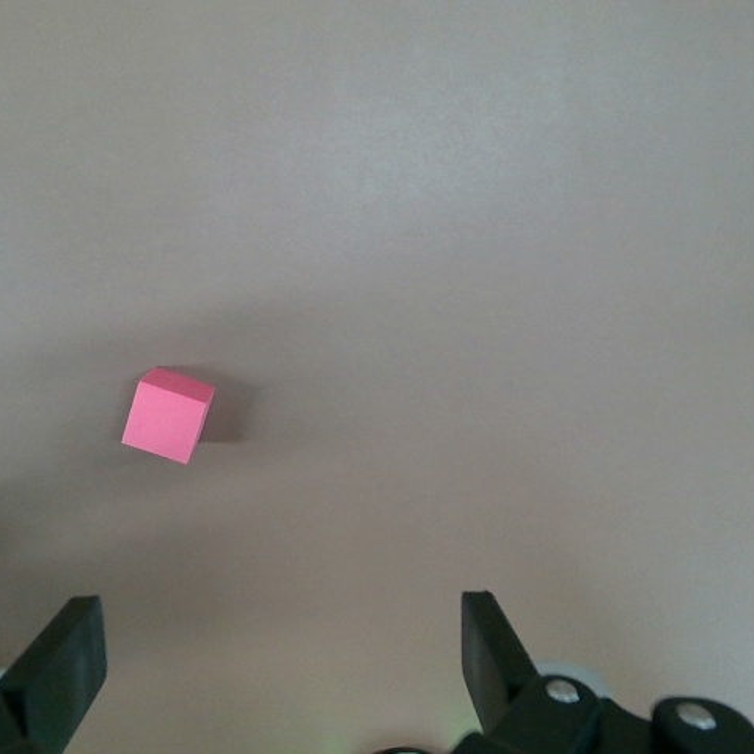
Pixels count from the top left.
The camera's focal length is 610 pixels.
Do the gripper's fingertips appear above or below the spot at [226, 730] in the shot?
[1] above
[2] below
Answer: 1
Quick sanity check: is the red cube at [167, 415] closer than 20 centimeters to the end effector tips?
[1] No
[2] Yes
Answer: 1
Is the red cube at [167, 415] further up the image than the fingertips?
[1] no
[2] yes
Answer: 2
